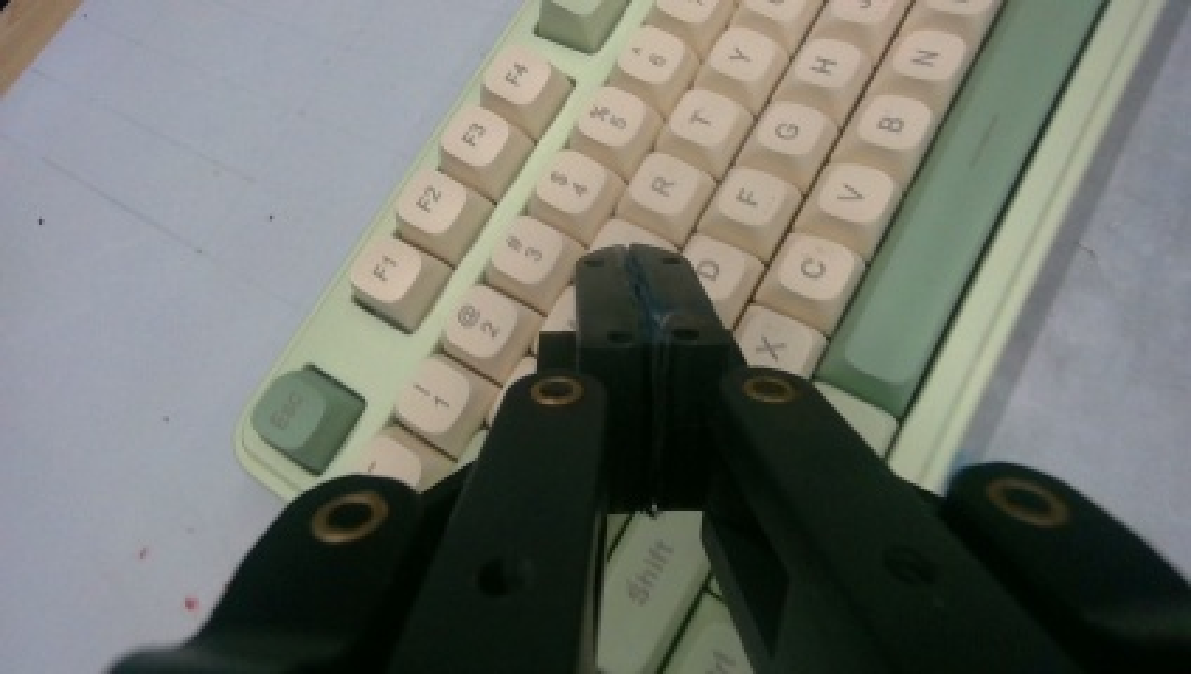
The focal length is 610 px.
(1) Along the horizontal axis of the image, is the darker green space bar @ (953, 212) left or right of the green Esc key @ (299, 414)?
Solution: right
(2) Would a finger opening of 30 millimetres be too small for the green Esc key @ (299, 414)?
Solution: No.
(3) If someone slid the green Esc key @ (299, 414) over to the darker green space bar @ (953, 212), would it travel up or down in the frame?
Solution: up
